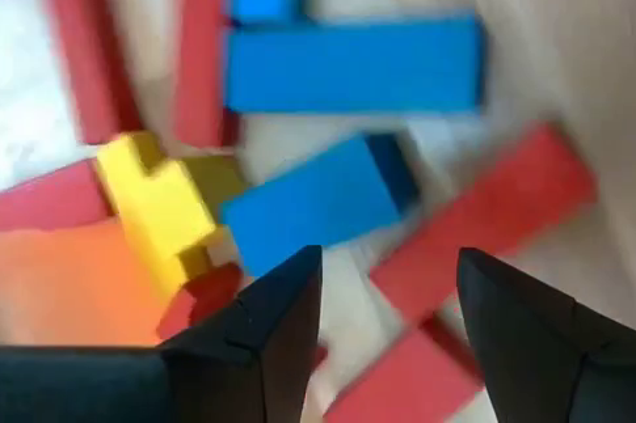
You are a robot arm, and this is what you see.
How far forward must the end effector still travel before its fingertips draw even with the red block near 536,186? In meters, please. Still 0.020m.
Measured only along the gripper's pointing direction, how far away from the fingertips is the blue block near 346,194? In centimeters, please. 3.1cm more.
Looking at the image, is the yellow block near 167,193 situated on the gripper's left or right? I'd say left.
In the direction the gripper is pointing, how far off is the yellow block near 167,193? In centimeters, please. It's 5.2cm.
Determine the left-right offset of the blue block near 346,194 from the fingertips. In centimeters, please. 1.2cm left or so.
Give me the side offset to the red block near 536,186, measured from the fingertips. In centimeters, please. Should be 4.4cm right.
